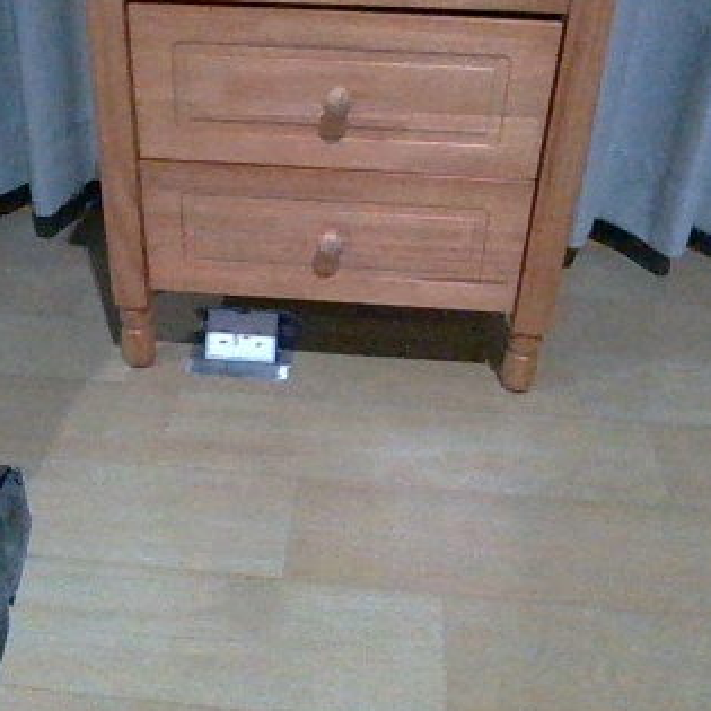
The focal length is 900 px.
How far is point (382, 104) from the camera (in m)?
0.803
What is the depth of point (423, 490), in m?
0.843
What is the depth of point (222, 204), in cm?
86.6
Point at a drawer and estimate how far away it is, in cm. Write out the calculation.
Location: (319, 89)
Edges: (134, 77), (547, 100)
Apparent size = sqrt((547 - 134)^2 + (100 - 77)^2) = 414 px
True size: about 36.4 cm
Distance from the camera = focal length * true size / apparent size = 900 * 36.4 / 414 = 79.1 cm
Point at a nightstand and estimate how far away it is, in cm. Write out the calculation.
Location: (350, 50)
Edges: (96, 94), (589, 126)
Apparent size = sqrt((589 - 96)^2 + (126 - 94)^2) = 494 px
True size: about 43.8 cm
Distance from the camera = focal length * true size / apparent size = 900 * 43.8 / 494 = 79.8 cm
